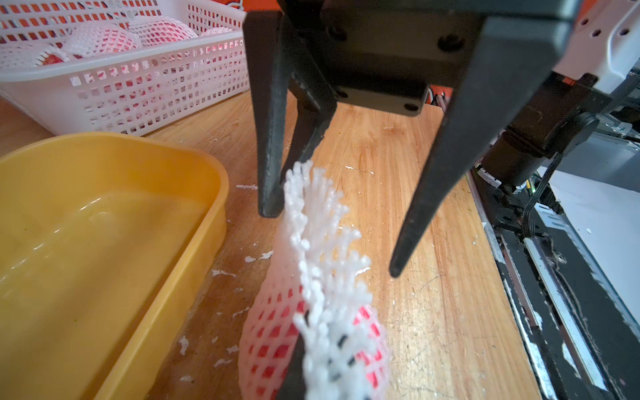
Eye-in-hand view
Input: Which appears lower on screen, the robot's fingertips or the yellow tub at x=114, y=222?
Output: The robot's fingertips.
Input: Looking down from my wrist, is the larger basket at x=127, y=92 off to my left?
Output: Yes.
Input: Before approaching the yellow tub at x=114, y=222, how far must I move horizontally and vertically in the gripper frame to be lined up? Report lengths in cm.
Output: Left by 19.3cm, down by 2.8cm.
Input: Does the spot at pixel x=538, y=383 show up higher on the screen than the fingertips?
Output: No.
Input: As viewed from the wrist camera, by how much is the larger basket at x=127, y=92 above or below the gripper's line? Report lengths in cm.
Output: Up by 6.9cm.
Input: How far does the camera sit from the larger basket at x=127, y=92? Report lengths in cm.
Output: 25.3cm.
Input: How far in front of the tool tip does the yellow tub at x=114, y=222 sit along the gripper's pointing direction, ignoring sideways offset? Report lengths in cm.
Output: 11.0cm.
